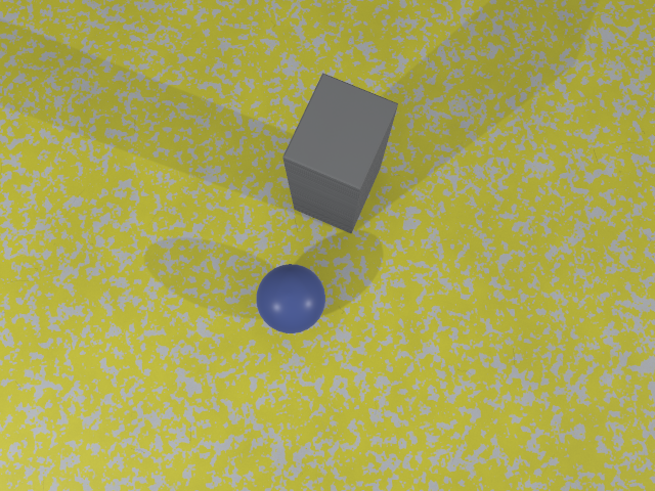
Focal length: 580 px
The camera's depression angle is 79°.
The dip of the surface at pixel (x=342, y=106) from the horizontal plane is 0°.
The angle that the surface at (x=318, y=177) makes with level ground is 89°.
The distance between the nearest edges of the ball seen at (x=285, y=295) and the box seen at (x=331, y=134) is 33 mm.
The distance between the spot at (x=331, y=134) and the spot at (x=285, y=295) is 93 mm.
